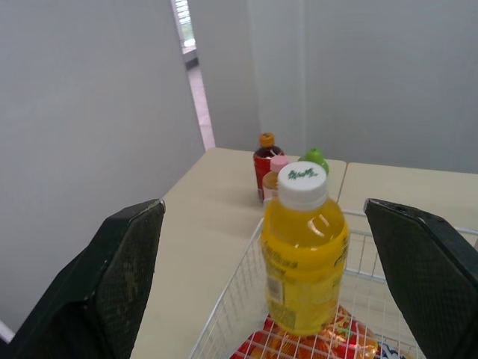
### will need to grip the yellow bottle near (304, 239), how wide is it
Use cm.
5.2 cm

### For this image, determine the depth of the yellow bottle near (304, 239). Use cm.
17.0 cm

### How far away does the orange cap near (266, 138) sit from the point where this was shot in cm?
54.4 cm

